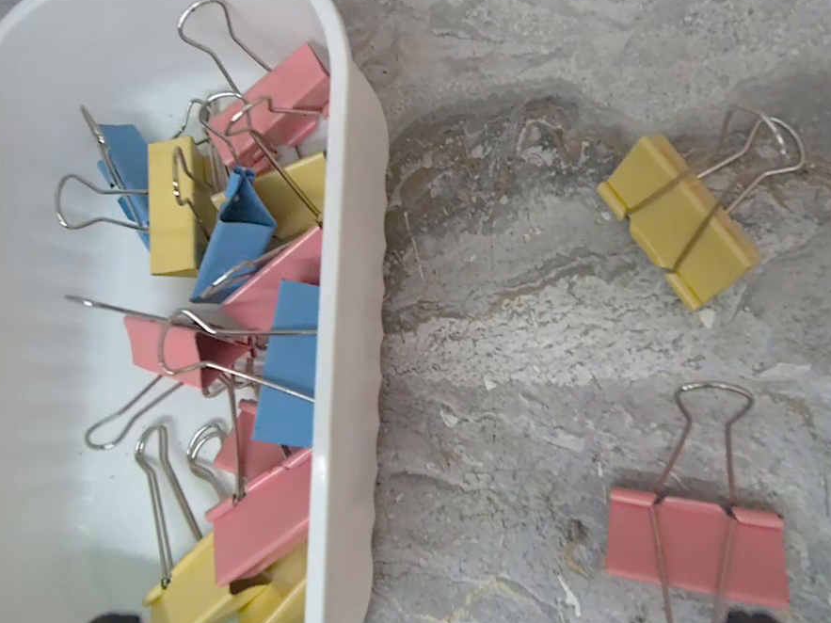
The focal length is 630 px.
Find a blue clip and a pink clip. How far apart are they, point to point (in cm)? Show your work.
Blue clip: pixel (244, 221), depth ≈ 23.3 cm
Pink clip: pixel (257, 523), depth ≈ 22.0 cm
Gap across the image ≈ 9.9 cm
Depth gap = 23.3 - 22.0 = 1.3 cm
Straight-line distance = √(gap across the image² + depth gap²) = √(9.9² + 1.3²) = 10.0 cm
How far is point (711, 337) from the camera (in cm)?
21.0
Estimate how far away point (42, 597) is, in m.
0.249
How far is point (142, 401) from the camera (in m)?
0.275
